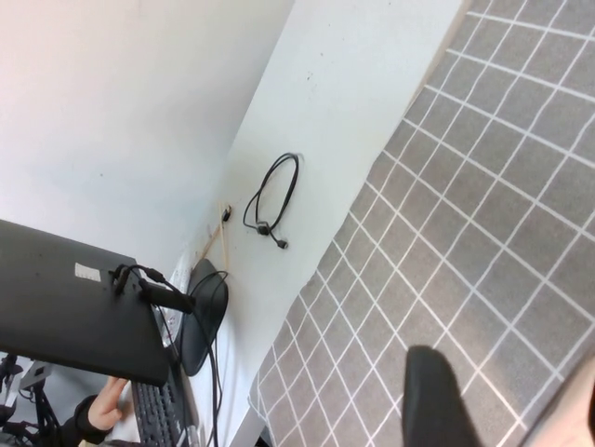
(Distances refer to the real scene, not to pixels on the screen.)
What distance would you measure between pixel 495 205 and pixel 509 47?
0.463 ft

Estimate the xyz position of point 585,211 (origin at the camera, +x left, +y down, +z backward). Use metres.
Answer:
(-0.181, -0.015, -0.357)

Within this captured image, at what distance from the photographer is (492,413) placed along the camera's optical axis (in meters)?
0.370

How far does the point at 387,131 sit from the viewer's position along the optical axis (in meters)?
0.608

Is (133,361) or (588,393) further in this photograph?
(133,361)

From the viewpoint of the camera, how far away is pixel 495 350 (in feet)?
1.258

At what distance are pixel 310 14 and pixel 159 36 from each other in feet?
1.319

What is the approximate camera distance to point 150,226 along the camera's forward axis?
1.461 metres

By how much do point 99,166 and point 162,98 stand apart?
0.228 meters

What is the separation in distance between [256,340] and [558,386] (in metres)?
0.455

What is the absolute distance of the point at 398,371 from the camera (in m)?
0.467

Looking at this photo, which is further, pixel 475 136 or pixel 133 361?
pixel 133 361

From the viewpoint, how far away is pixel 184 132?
134.0 centimetres

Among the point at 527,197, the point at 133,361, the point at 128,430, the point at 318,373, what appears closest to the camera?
the point at 527,197

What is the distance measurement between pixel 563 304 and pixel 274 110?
702 millimetres

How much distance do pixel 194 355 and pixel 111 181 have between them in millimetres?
627

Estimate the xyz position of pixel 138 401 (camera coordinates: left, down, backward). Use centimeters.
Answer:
(30.2, 31.8, -109.0)

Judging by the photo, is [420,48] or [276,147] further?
[276,147]

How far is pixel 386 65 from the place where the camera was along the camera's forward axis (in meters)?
0.657

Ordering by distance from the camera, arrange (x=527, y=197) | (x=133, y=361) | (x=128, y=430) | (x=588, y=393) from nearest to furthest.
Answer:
(x=588, y=393), (x=527, y=197), (x=133, y=361), (x=128, y=430)

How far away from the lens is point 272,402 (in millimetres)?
638

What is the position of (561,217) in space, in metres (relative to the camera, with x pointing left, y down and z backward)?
(-0.174, -0.012, -0.371)

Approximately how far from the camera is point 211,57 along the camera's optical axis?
1248 mm
